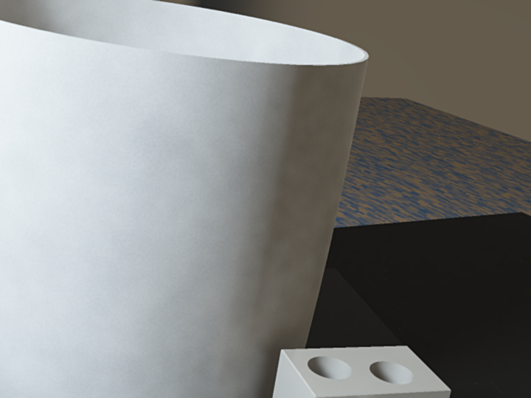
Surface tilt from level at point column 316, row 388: 1 degree
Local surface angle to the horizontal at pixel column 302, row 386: 89 degrees
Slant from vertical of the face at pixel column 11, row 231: 2 degrees
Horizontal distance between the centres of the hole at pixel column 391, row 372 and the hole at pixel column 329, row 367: 2.9 centimetres
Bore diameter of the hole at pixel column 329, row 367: 2.0 centimetres
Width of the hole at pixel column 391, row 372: 2.0 centimetres
